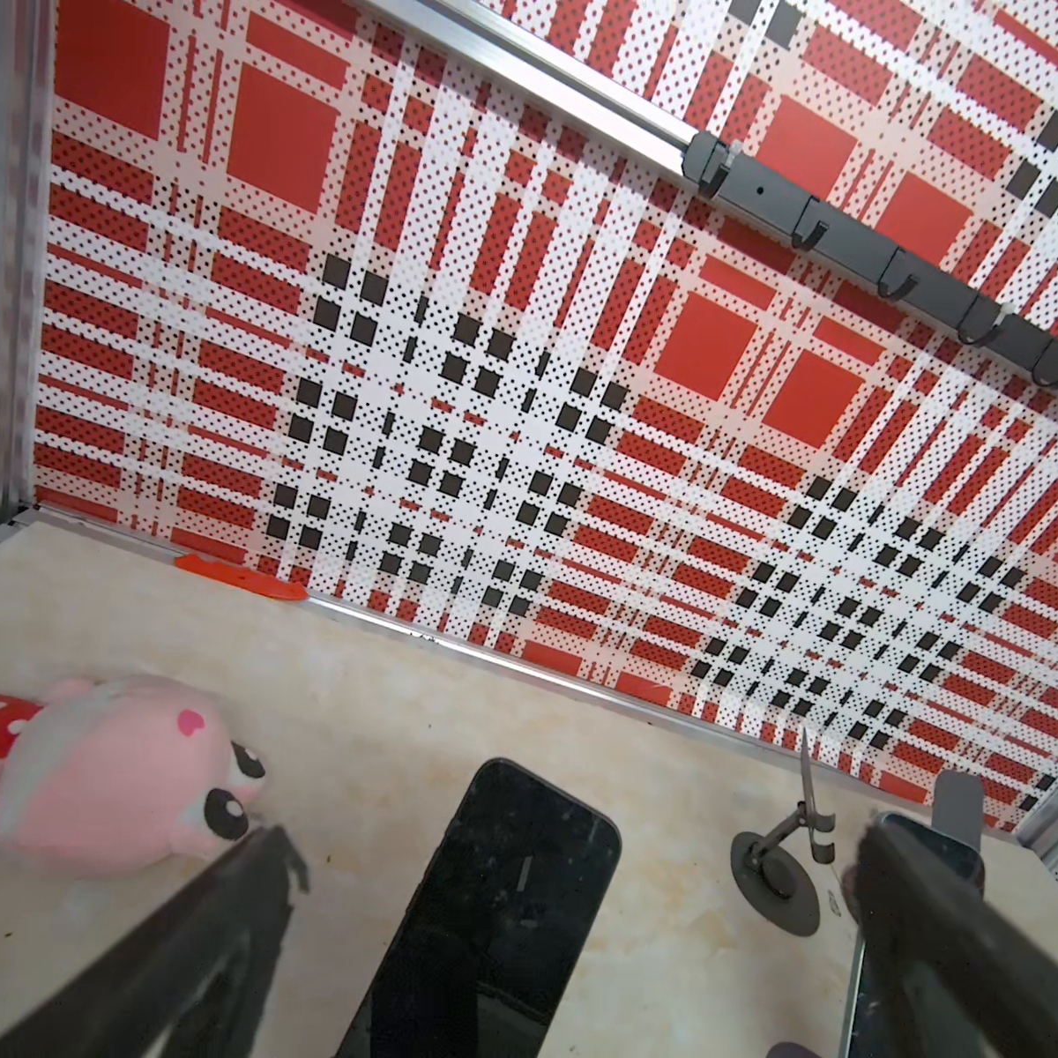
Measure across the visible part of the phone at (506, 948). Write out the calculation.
True size ≈ 7.1 cm
Edges: (410, 902), (568, 978)
Size in the image = √((568 − 410)² + (978 − 902)²) = 175 px
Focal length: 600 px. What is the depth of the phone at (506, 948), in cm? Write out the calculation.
Depth = focal length × true size / size in the image = 600 × 7.1 / 175 = 24.3 cm
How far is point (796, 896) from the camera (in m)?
0.509
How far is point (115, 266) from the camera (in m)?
0.470
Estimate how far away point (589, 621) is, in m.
0.657
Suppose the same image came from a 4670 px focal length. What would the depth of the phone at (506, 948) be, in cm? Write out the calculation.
Depth = focal length × true size / size in the image = 4670 × 7.1 / 175 = 189.5 cm
